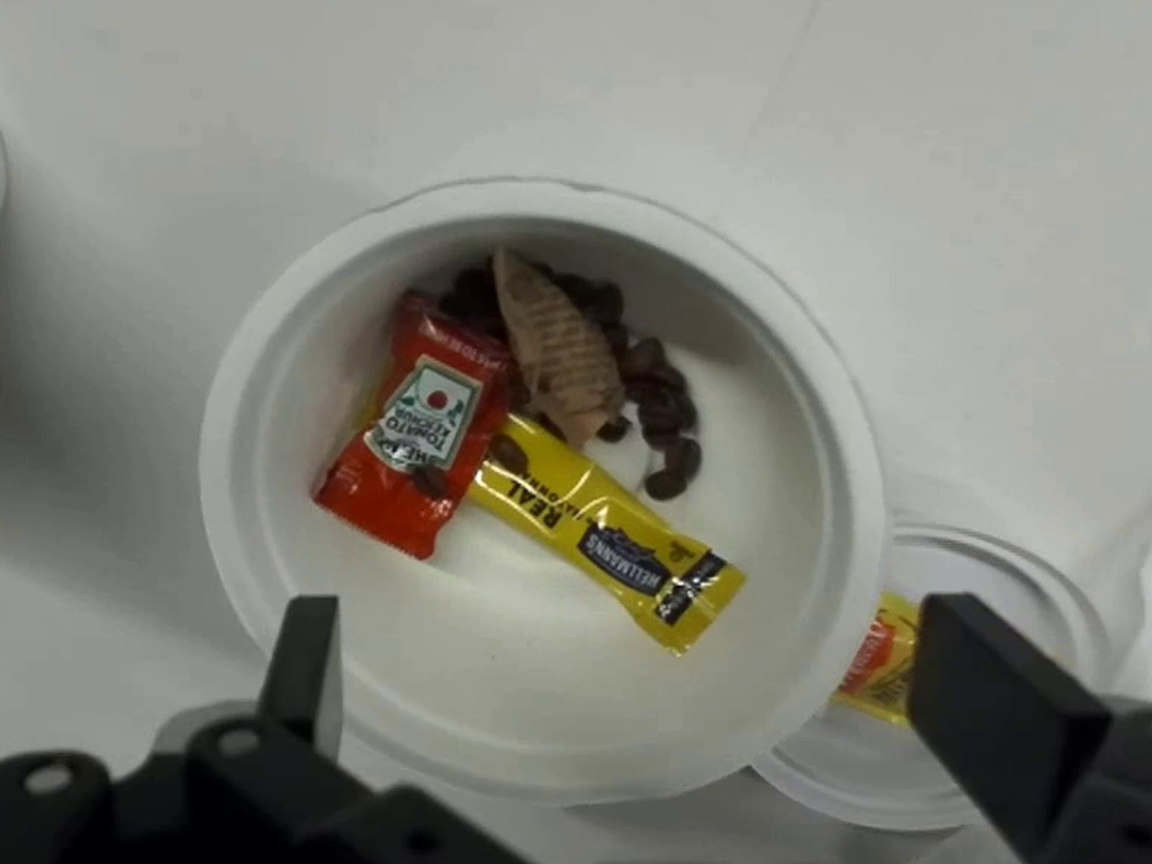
**If the wrist turned the camera toward the small white dish at <1024, 573>, would it be turning left or right?**
right

**To decrease the gap between the yellow mayonnaise packet at <613, 535> and the red ketchup packet at <426, 427> by moving only the yellow mayonnaise packet at <613, 535>, do I sweep it left or right in the image?**
left

**If I'm looking into the lens and want the red ketchup packet at <426, 427> moved next to the yellow mayonnaise packet at <613, 535>, do I move it to my right or left?**
left

